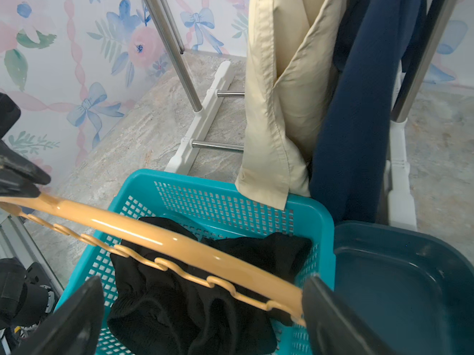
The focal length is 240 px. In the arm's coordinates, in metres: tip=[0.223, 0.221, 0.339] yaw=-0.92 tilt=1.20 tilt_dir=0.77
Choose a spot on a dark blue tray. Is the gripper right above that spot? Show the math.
Dark blue tray: at (409, 282)
Going straight down, the gripper lands at: (277, 350)
Offset right in the picture ~ 0.185 m
Offset up in the picture ~ 0.068 m
Picture right, in the arm's axes = (cos(yaw), sin(yaw)) = (cos(-0.92), sin(-0.92)) = (0.606, -0.796)
Picture up, in the arm's axes = (-sin(yaw), cos(yaw)) = (0.796, 0.606)
Move = offset right * picture right + offset up * picture up = 0.185 * (0.606, -0.796) + 0.068 * (0.796, 0.606) = (0.166, -0.106) m
Target = tip + move = (0.223, 0.221) + (0.166, -0.106) = (0.389, 0.115) m
Length of the move = sqrt(0.166**2 + (-0.106)**2) = 0.197 m
Lined up (within 0.02 m)? 0.197 >= 0.02, so no
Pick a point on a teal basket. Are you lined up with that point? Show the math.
Teal basket: at (205, 204)
Going straight down, the gripper lands at: (277, 350)
Offset right in the picture ~ -0.090 m
Offset up in the picture ~ 0.193 m
Picture right, in the arm's axes = (cos(yaw), sin(yaw)) = (cos(-0.92), sin(-0.92)) = (0.606, -0.796)
Picture up, in the arm's axes = (-sin(yaw), cos(yaw)) = (0.796, 0.606)
Move = offset right * picture right + offset up * picture up = -0.090 * (0.606, -0.796) + 0.193 * (0.796, 0.606) = (0.099, 0.189) m
Target = tip + move = (0.223, 0.221) + (0.099, 0.189) = (0.322, 0.410) m
Length of the move = sqrt(0.099**2 + 0.189**2) = 0.213 m
Lined up (within 0.02 m)? 0.213 >= 0.02, so no
